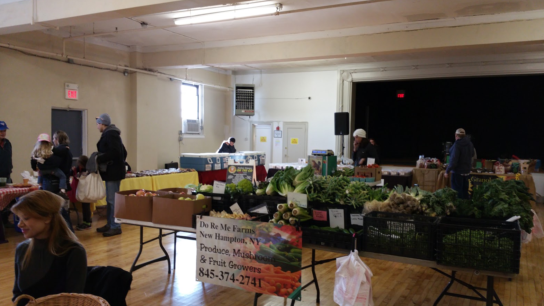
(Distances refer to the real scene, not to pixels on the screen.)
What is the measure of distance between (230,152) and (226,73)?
3283 millimetres

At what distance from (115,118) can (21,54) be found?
7.78ft

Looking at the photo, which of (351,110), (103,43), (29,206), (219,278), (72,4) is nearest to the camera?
(29,206)

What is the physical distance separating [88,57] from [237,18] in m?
3.92

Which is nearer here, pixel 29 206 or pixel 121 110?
pixel 29 206

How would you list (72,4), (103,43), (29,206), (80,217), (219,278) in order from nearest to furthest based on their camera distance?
(29,206)
(219,278)
(72,4)
(80,217)
(103,43)

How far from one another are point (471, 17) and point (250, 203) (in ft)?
18.0

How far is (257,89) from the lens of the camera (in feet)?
40.9

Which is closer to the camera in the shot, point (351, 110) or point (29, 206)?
point (29, 206)

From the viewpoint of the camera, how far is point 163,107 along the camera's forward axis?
10137mm

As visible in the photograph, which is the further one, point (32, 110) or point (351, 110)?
point (351, 110)

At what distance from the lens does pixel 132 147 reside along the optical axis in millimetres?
9398

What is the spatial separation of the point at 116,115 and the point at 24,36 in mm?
2478

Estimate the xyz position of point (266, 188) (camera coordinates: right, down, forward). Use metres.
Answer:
(-0.05, 0.32, 3.58)

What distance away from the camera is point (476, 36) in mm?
6661

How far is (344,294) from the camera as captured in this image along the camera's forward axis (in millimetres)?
2503

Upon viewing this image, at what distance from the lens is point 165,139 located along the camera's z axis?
10271 millimetres

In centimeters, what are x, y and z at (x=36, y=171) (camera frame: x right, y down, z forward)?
(-370, 30, 613)

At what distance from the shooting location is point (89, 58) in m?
8.22

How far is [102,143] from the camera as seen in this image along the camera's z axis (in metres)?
5.56

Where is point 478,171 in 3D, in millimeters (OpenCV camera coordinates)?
(4403, 403, 8311)

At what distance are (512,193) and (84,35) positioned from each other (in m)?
7.52

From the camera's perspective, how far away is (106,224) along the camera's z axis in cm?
602
